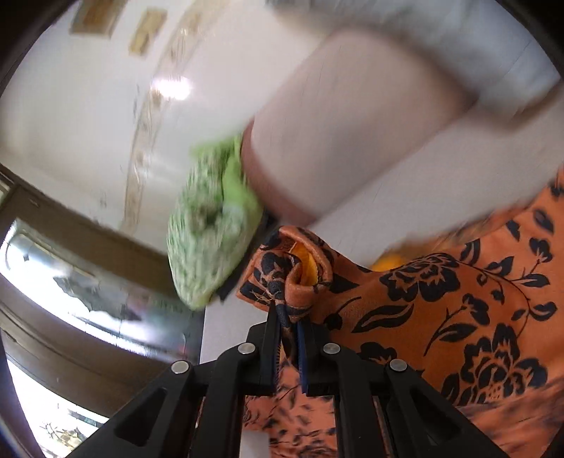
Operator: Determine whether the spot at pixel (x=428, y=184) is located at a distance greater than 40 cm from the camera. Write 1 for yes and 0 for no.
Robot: 0
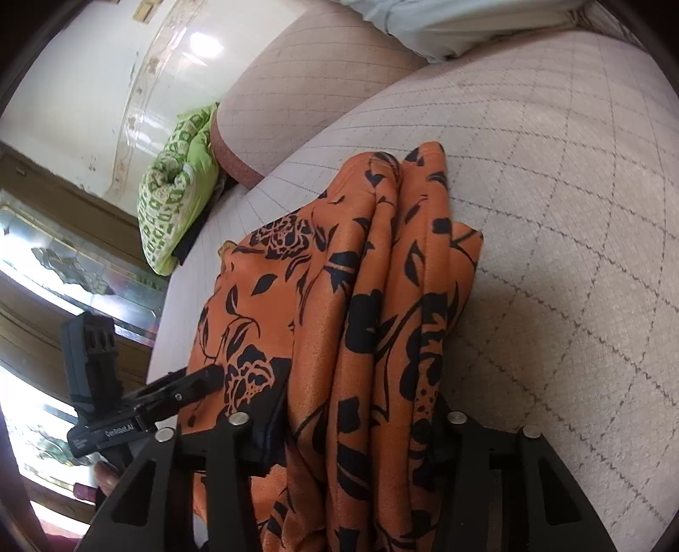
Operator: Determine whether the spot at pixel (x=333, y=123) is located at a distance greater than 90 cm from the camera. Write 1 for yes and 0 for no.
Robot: 0
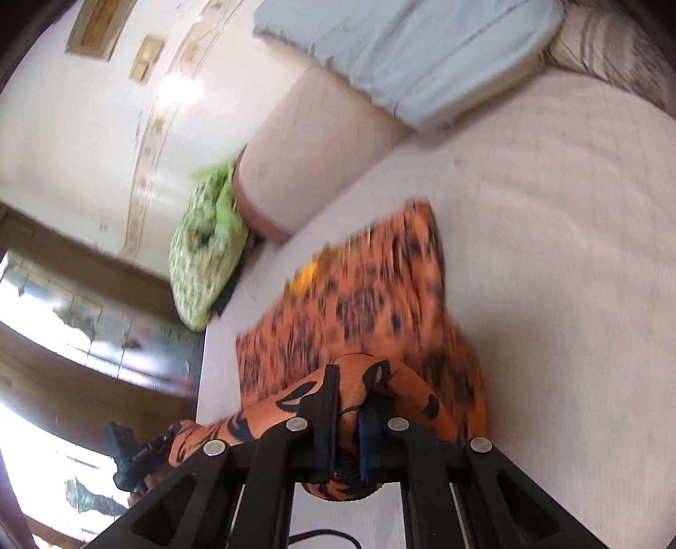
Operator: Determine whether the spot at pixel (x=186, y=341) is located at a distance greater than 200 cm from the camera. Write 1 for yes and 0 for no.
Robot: 0
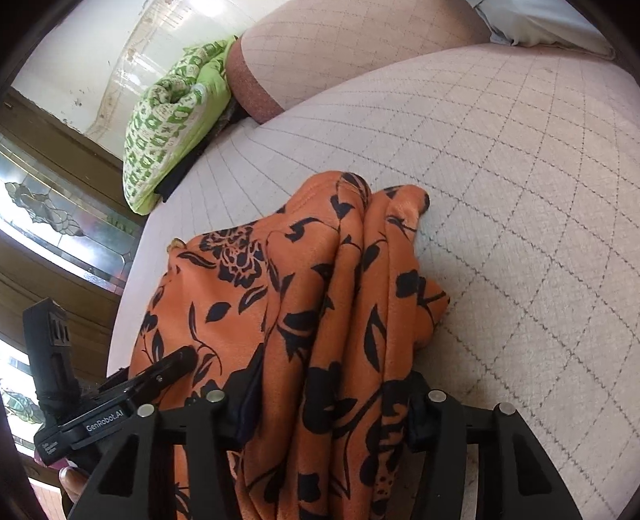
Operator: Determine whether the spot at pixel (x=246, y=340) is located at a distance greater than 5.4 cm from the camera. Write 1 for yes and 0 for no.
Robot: 1
